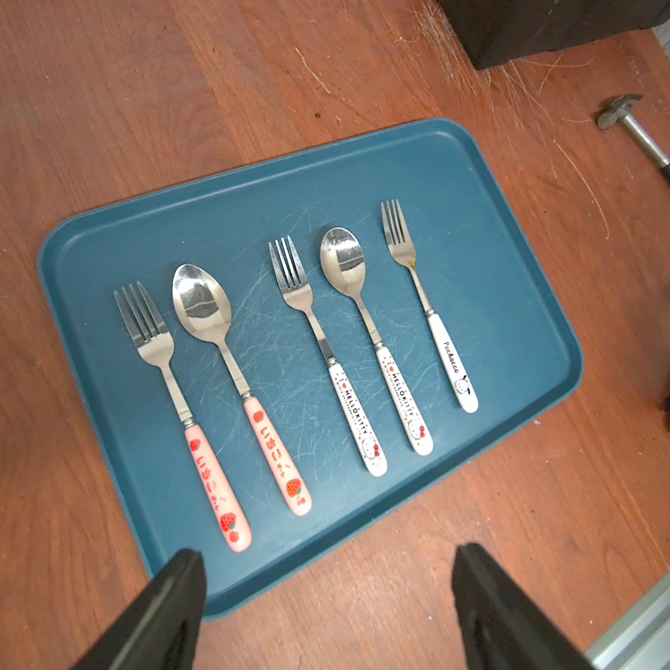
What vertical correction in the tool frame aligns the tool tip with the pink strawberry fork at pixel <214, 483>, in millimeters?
Down by 99 mm.
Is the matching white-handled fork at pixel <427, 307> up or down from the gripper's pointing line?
Down.
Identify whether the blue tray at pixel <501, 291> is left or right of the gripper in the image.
Right.
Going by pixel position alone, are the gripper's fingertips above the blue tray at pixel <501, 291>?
No.
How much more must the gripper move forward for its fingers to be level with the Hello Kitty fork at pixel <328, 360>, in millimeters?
187 mm.
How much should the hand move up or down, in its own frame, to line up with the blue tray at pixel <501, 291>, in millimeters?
Down by 29 mm.
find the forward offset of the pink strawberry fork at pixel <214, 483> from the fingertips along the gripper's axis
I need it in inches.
4.6 in.
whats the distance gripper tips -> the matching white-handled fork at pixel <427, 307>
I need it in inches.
9.8 in.
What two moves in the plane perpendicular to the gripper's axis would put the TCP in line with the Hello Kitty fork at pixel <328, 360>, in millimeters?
Left by 4 mm, down by 53 mm.
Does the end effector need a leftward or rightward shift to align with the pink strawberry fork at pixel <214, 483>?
Left.
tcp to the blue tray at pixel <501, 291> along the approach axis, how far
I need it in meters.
0.267 m.
